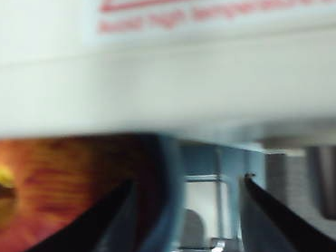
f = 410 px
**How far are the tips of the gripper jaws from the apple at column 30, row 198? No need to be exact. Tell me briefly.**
From the end effector fingertips to the apple at column 30, row 198 it is 49 mm.

